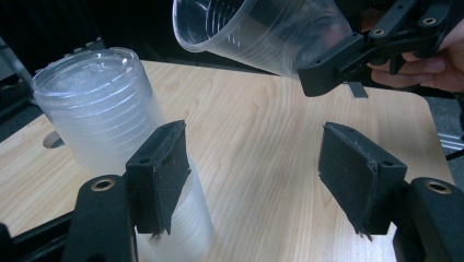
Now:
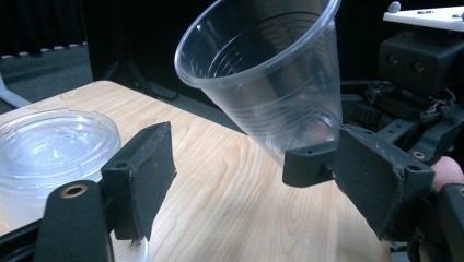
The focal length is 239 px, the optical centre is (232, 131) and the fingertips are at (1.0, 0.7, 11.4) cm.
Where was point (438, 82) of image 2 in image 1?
out of view
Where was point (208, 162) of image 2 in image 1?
[238, 107]
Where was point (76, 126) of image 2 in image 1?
[100, 61]
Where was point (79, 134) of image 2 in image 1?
[104, 65]
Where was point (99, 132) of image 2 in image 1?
[120, 60]
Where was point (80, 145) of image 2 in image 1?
[107, 71]
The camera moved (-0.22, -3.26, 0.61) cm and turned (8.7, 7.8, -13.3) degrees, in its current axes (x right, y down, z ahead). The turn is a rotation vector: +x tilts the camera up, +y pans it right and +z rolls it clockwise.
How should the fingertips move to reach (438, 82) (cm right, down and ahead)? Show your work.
Same point in image 1: out of view, so can't triangulate
Depth by eye ≈ 14.4 cm
Right of the camera ≈ 12.6 cm
Down from the camera ≈ -3.0 cm
From the fingertips = (right, down, depth) - fingertips = (12.6, -3.0, 14.4) - (1.0, 0.7, 11.4) = (11.6, -3.7, 3.0) cm
Between the fingers? no
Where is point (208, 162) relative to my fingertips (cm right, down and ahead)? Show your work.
Same point in image 1: (238, 107)
Lens distortion: small
Corrected for the turn = (238, 107) rotated by (-8.7, -7.8, 13.3) degrees = (207, 141)
Parallax in y = 141 - 162 = -21 px
Pixels from centre = 141 - 131 = 10 px
Depth = (focal length * move down - pixels from centre * move ahead) / parallax = (239 * (-3.26) - 10 * 0.61) / (-21) = (-779.14 - 6.1) / (-21) = -785.24 / (-21) = 37.4 cm
Right of the camera = (x - centre x) * depth / focal length = (208 - 232) * 37.4 / 239 = -3.8 cm
Down from the camera = (y - centre y) * depth / focal length = (162 - 131) * 37.4 / 239 = 4.9 cm
From the fingertips = (right, down, depth) - fingertips = (-3.8, 4.9, 37.4) - (1.0, 0.7, 11.4) = (-4.8, 4.2, 26.0) cm
Between the fingers? no
